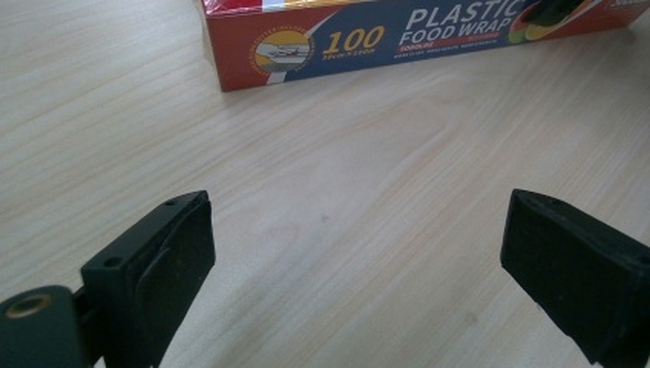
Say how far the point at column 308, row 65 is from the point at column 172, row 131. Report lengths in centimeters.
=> Looks like 8.5 centimeters.
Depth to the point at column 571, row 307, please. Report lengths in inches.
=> It's about 2.9 inches away.
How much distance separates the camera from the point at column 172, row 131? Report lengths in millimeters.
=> 178 millimeters or so.
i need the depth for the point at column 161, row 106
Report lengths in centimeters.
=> It's roughly 18.3 centimeters from the lens.
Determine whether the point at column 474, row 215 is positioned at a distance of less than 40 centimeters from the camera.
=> Yes
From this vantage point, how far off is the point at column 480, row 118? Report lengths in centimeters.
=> It's 21.2 centimeters away.
